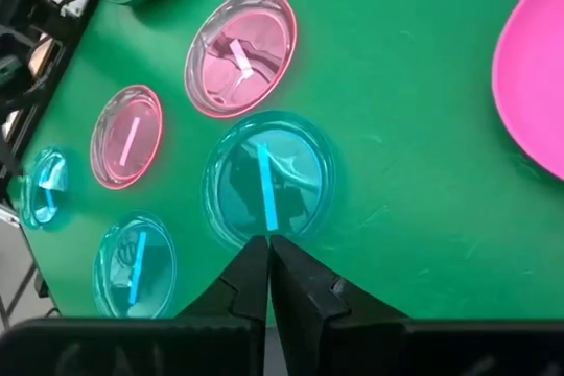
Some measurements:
[request] If you swept your gaze across the photo from one side edge to the other, which edge, right or left, should you start from to reach the top pink plate at (530, 56) as early as possible?
[reply] Right
[request] If a hand at the photo's centre retreats from the top pink plate at (530, 56), does it go right or left?
[reply] Left
